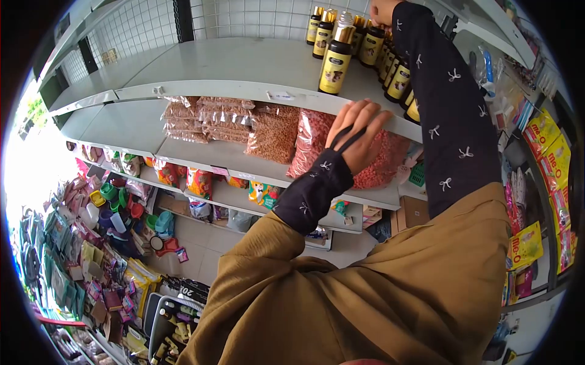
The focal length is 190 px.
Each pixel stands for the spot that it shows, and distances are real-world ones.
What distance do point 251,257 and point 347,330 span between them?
6.91 inches

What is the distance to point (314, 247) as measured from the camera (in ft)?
4.22

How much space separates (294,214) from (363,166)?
139mm

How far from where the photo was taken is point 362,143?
0.28 metres

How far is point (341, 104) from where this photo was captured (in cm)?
27.8

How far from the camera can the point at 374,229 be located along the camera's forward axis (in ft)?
4.58

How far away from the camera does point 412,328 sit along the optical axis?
119 millimetres

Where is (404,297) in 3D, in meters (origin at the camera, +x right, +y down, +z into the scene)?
(0.133, 0.133, 0.171)

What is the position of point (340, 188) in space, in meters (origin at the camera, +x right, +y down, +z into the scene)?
(0.072, 0.001, 0.294)

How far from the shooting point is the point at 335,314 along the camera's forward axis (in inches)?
7.56

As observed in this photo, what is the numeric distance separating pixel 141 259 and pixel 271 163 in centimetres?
129.5

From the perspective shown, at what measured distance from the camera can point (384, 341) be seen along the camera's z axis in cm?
11.4

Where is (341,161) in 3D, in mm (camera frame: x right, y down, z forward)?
(72, -42, 286)

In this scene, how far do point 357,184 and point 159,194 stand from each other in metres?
1.44

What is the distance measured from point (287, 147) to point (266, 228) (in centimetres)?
31.2

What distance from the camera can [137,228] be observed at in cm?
98.0

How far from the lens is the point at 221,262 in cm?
28.3
